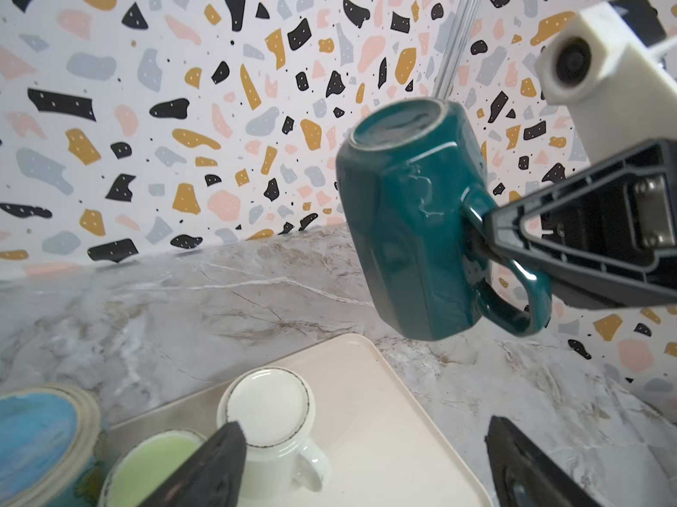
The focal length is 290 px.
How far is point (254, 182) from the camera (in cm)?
53.7
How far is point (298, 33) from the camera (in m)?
0.454
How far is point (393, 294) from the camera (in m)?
0.159
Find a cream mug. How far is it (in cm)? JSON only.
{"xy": [267, 400], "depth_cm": 25.7}
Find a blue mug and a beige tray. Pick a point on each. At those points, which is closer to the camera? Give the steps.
Blue mug: pixel (417, 202), depth: about 12.4 cm
Beige tray: pixel (400, 472), depth: about 31.7 cm
Comparison: 12.4 < 31.7
Closer: blue mug
